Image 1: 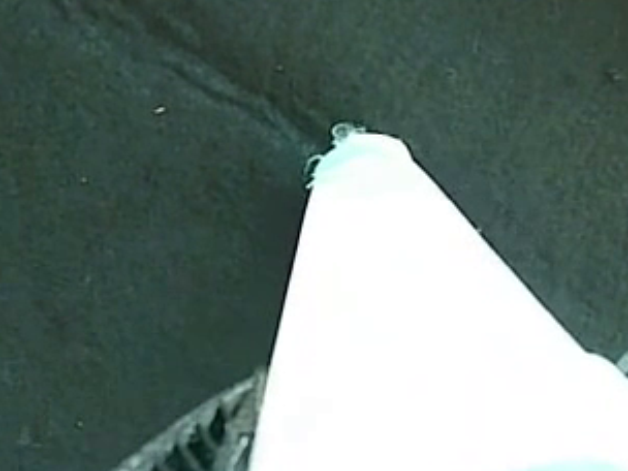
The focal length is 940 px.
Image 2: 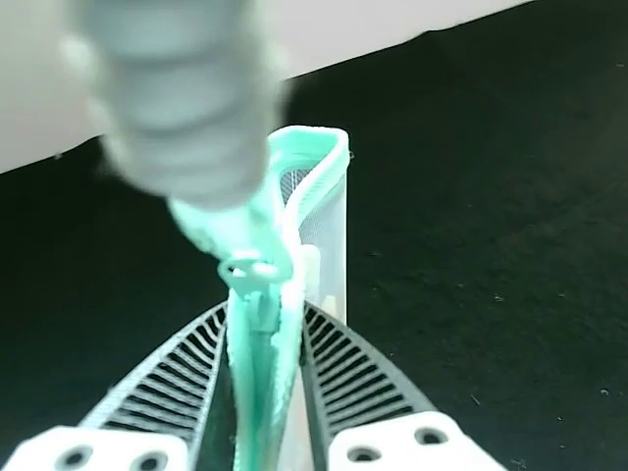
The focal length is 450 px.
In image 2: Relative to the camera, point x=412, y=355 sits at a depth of 345 mm.
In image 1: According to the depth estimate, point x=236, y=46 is 262 mm from the camera.
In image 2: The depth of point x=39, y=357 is 438 mm.
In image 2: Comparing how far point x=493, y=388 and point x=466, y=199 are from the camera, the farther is point x=466, y=199.
